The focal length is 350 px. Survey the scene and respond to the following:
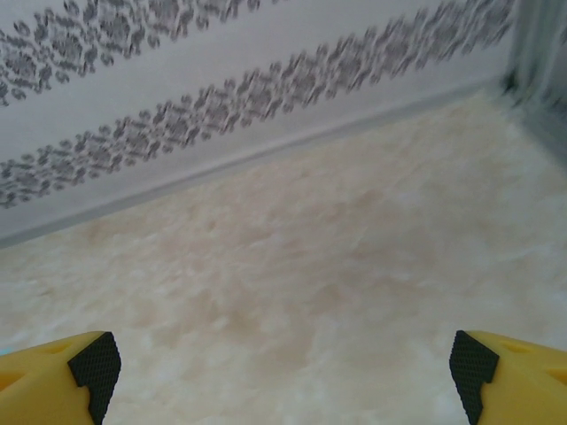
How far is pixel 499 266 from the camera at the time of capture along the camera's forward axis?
296 millimetres

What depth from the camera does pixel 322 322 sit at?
1.016 feet

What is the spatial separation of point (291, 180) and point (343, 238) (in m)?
0.12

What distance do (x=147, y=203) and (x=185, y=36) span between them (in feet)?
0.75

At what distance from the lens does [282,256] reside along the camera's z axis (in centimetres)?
36.9

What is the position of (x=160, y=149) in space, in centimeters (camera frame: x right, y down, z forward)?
(-17.2, -9.4, 48.7)

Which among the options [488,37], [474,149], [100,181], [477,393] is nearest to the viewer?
[477,393]

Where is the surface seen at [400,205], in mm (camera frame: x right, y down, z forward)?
(123, -11, 366)

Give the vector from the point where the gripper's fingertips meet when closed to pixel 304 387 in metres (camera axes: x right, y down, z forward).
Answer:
(0.016, 0.103, 0.186)

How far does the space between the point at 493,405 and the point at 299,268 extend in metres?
0.28

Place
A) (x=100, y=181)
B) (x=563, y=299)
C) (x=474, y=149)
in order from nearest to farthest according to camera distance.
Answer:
(x=563, y=299) → (x=474, y=149) → (x=100, y=181)

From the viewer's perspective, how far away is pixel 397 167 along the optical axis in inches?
15.80

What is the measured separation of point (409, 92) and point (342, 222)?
8.89 inches

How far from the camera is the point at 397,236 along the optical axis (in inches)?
13.50

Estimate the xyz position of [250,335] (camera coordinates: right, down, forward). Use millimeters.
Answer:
(-31, 110, 322)

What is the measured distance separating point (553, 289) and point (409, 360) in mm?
127

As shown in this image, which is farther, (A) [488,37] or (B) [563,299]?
(A) [488,37]

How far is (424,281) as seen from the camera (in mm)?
307

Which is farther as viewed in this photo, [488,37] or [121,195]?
[121,195]

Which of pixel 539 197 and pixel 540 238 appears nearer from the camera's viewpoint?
pixel 540 238

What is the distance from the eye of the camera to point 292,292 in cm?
33.8

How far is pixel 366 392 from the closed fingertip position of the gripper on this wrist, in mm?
207

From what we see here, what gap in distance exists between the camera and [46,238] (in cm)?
51.3

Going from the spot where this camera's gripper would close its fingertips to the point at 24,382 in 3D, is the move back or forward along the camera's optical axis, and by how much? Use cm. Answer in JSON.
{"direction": "back", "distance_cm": 2.8}

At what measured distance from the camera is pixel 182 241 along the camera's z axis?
0.43 metres

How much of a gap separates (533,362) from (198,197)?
17.16 inches

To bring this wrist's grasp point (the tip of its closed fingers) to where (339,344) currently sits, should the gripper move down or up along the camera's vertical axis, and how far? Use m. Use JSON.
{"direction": "down", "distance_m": 0.073}
